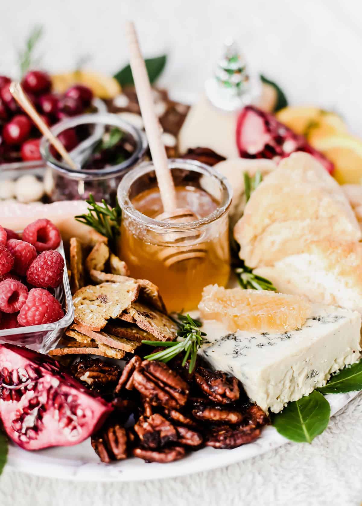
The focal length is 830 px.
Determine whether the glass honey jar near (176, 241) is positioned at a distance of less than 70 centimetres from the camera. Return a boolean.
True

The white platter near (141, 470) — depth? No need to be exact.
46 centimetres.

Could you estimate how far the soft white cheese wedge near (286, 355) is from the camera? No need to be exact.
48 centimetres.

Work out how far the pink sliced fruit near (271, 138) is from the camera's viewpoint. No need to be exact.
64 centimetres.

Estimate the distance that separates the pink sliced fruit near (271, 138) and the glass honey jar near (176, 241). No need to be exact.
16 centimetres.

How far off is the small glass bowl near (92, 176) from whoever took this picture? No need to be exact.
58 centimetres.

